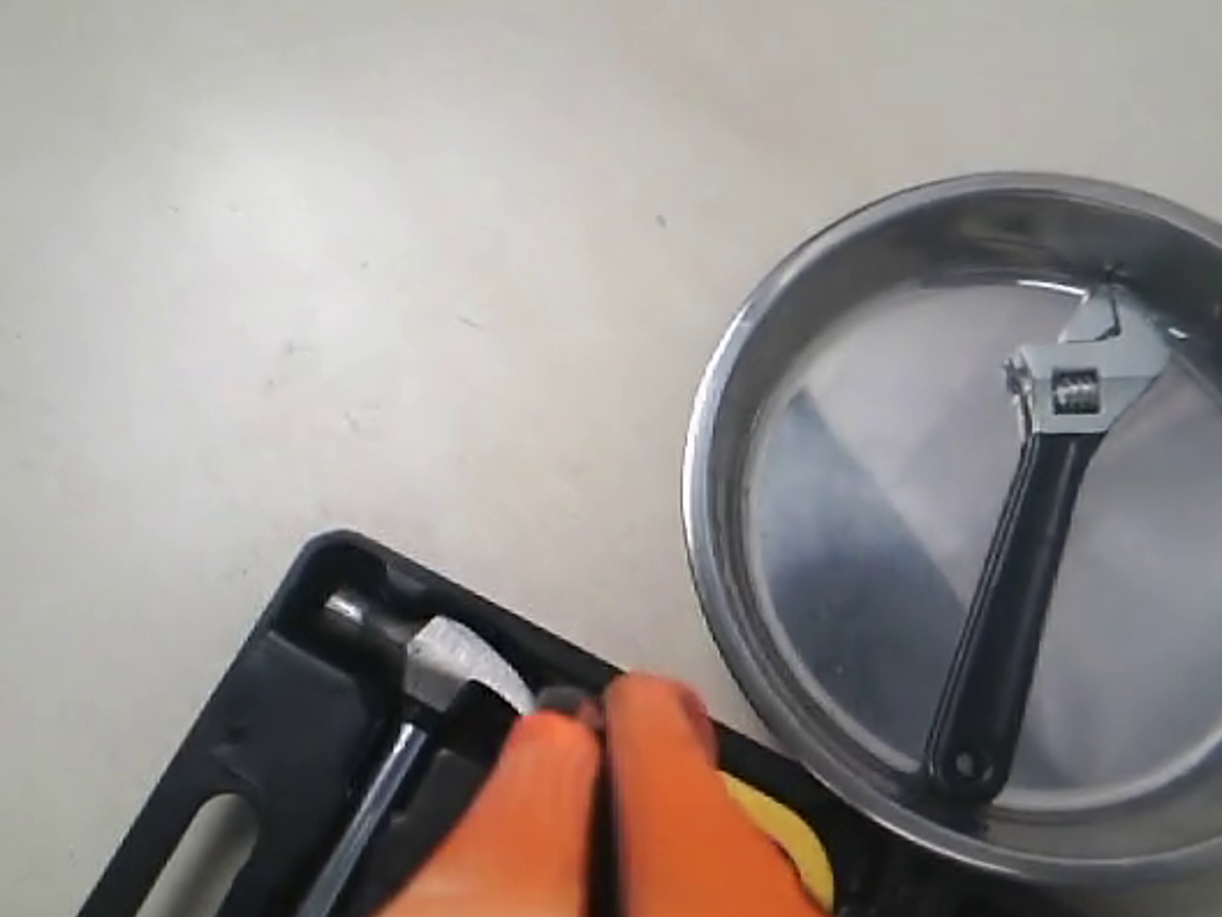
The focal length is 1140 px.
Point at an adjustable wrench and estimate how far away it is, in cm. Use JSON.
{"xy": [1072, 385], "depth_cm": 40.8}
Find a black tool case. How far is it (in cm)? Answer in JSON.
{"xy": [292, 725], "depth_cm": 36.5}
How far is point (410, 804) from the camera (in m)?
0.360
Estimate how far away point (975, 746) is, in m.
0.363
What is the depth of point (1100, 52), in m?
0.453
